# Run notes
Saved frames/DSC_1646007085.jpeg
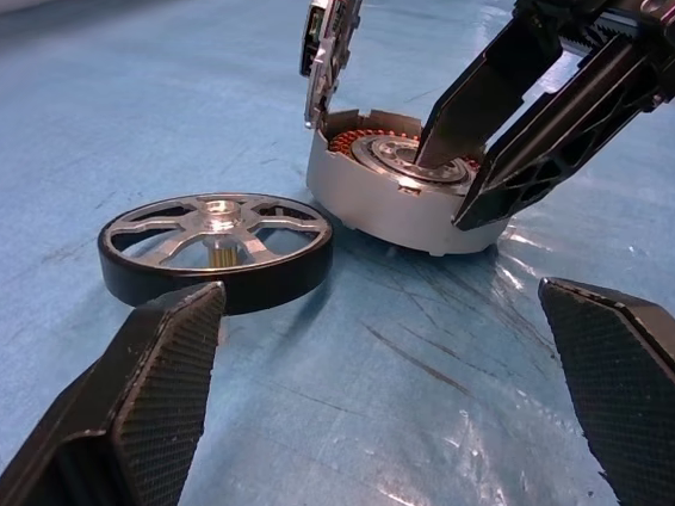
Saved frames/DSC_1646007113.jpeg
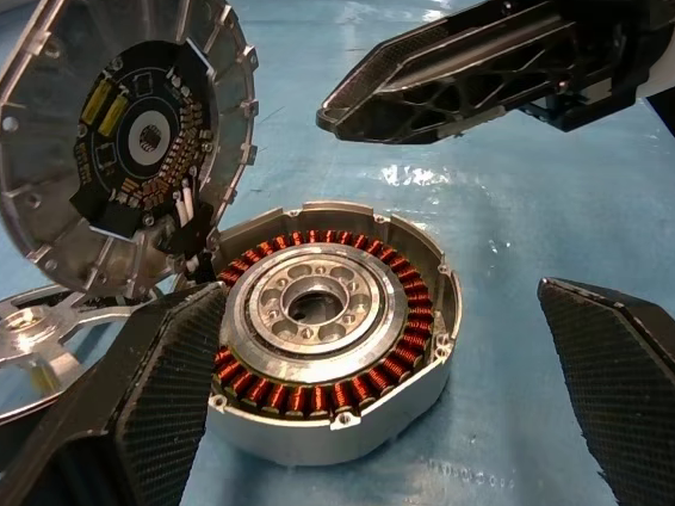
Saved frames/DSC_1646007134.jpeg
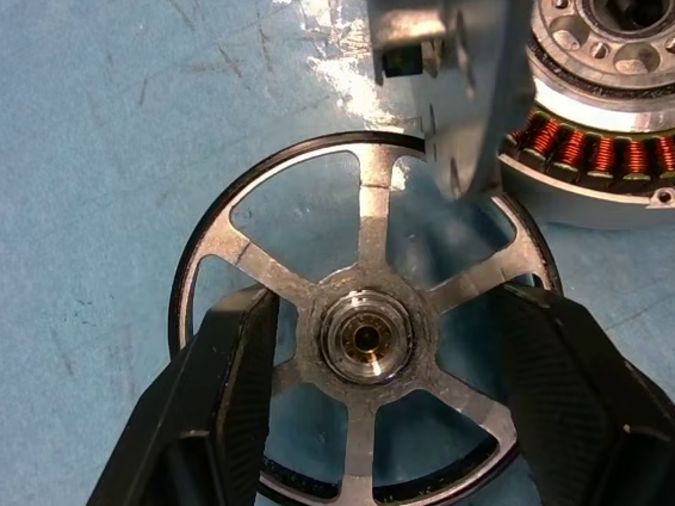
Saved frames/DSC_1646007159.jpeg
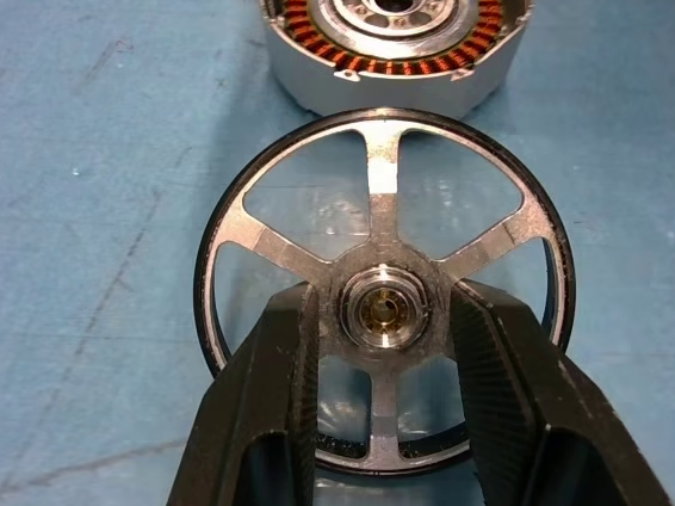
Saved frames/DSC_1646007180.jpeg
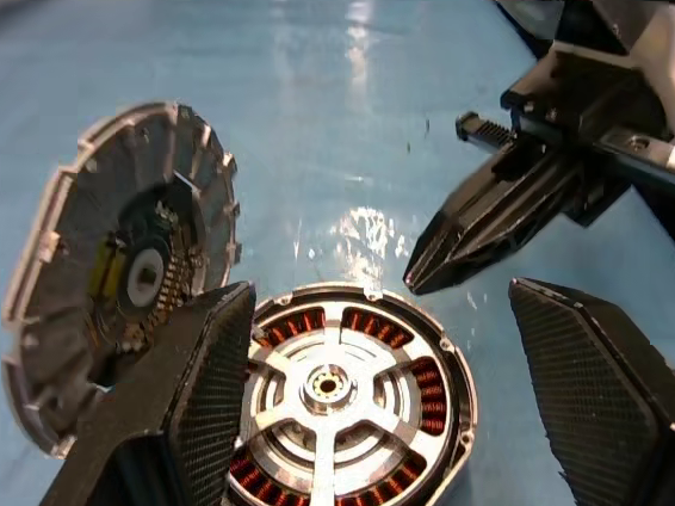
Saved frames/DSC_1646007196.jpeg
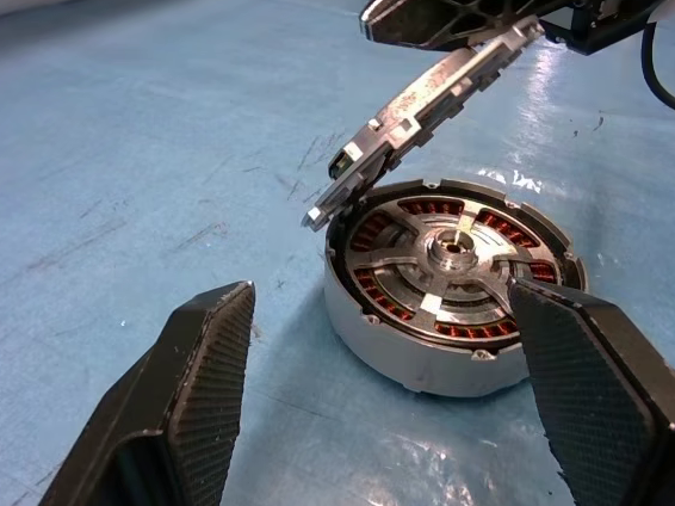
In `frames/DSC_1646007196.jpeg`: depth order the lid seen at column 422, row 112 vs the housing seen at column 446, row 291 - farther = housing
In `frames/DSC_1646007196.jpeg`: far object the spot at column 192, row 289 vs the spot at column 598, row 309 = spot at column 192, row 289
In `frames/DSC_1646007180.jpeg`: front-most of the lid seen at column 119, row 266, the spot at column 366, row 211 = lid seen at column 119, row 266
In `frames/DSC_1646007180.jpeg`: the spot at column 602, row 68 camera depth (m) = 0.153
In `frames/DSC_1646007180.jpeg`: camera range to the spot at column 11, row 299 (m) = 0.082
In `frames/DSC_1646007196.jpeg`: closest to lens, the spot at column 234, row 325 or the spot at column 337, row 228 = spot at column 234, row 325
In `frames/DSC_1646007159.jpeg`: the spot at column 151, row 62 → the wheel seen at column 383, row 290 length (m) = 0.146
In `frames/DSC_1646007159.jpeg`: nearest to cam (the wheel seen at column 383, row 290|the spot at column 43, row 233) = wheel seen at column 383, row 290
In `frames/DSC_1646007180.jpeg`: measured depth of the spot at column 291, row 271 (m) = 0.240
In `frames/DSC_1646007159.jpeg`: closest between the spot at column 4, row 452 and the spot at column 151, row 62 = spot at column 4, row 452
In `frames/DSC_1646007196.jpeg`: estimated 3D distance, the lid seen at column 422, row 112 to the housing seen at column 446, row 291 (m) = 0.063
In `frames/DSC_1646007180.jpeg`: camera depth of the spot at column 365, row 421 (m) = 0.148
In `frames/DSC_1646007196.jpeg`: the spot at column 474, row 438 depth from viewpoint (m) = 0.149
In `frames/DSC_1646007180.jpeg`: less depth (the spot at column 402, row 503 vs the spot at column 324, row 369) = spot at column 402, row 503
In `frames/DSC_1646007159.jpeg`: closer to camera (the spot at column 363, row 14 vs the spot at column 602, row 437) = spot at column 602, row 437
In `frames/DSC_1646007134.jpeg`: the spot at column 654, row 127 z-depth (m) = 0.092
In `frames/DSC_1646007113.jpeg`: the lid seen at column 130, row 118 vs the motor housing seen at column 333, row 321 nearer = lid
